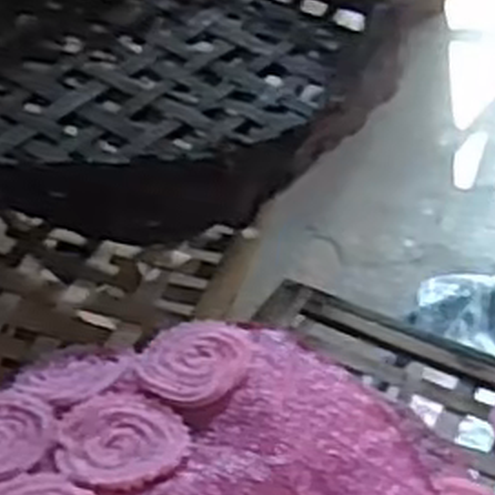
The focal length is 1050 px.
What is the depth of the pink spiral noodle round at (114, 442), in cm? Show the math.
Opposite edges: (56, 442), (191, 442)
Actual span ≈ 8.1 cm
Span in pixels = 191 - 56 = 135 px
Depth = focal length · actual span / span in pixels = 1050 · 8.1 / 135 = 63.0 cm
